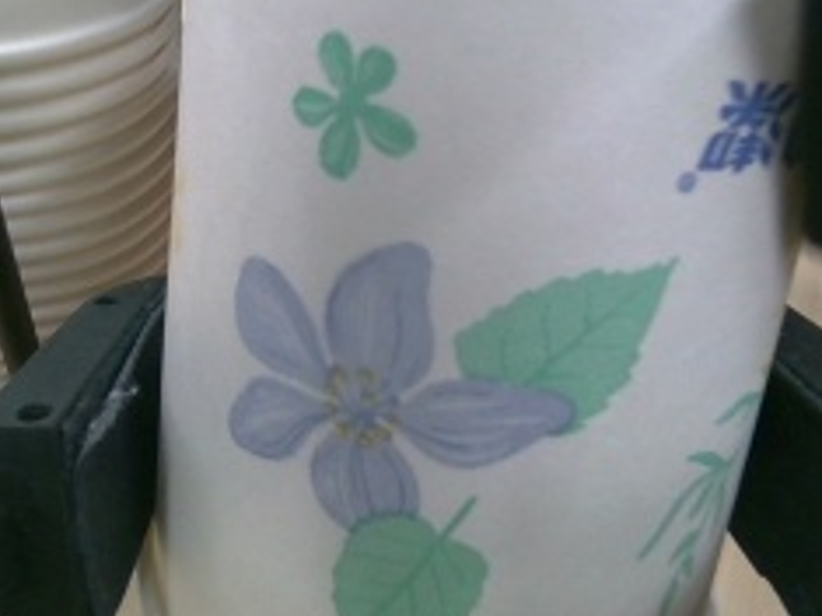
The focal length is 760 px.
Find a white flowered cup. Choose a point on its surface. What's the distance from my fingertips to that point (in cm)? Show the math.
Where the fingertips would meet: at (415, 327), depth ≈ 11.4 cm
White flowered cup: at (480, 260), depth ≈ 4.7 cm
Forward = object depth − fingertip depth = 4.7 − 11.4 = -6.7 cm
Right of the fingertips ≈ -0.2 cm
Down from the fingertips ≈ -0.8 cm
Distance = √(forward² + right² + down²) = √((-6.7)² + (-0.2)² + (-0.8)²) = 6.8 cm
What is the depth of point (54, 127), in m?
0.12
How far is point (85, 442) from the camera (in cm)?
6.1
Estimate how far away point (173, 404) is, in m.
0.06
